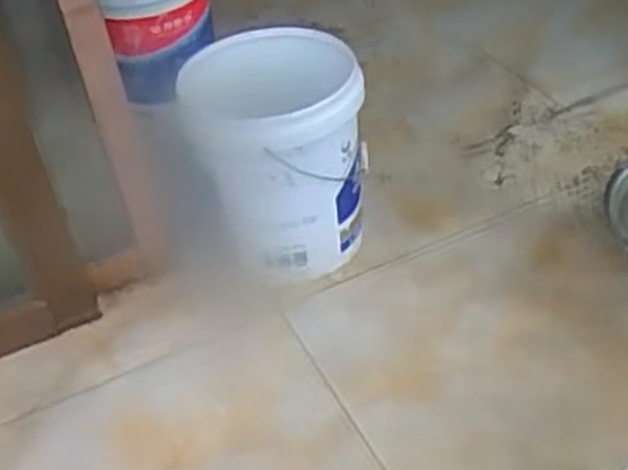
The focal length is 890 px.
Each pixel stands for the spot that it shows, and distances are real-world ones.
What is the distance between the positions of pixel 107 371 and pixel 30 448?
0.553 feet

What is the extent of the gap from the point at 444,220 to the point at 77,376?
2.307 feet

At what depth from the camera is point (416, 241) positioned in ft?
5.24

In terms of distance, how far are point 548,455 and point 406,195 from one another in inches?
24.27

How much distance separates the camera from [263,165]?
1385 mm

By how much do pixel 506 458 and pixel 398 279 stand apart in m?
0.39

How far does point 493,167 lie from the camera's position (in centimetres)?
176.5

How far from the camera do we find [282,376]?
1.37 metres

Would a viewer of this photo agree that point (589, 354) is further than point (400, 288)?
No

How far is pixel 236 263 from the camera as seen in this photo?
149.7 cm

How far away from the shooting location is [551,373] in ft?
4.41

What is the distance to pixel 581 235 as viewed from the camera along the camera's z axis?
1580 millimetres

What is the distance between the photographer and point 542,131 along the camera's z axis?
72.89 inches

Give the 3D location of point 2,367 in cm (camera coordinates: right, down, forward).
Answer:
(-51.1, 21.6, 146.2)

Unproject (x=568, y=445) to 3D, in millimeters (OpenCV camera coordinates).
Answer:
(357, 295, 1247)

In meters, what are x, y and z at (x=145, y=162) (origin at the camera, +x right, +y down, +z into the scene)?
(-0.281, -0.121, 1.480)

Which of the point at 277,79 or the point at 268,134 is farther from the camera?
the point at 277,79

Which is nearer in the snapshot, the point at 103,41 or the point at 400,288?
the point at 103,41

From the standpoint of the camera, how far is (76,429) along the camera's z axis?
4.486ft

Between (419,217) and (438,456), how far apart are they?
1.683 ft

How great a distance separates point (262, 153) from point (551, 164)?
0.67 metres
